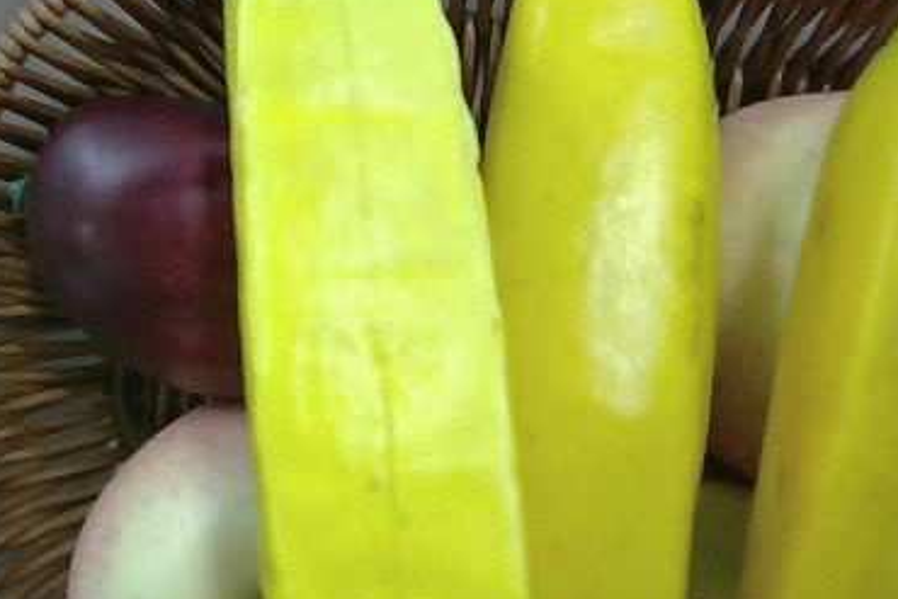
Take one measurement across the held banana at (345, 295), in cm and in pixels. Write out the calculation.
True size ≈ 2.8 cm
Endpoints: (241, 305), (494, 281)
Apparent size = sqrt((494 - 241)^2 + (305 - 281)^2) = 254 px
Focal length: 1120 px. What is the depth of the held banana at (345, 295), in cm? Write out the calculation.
Depth = focal length * true size / apparent size = 1120 * 2.8 / 254 = 12.3 cm
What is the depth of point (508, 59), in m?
0.199
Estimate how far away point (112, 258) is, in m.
0.213
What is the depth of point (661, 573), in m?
0.170
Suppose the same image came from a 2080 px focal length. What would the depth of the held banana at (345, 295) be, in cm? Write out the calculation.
Depth = focal length * true size / apparent size = 2080 * 2.8 / 254 = 22.9 cm
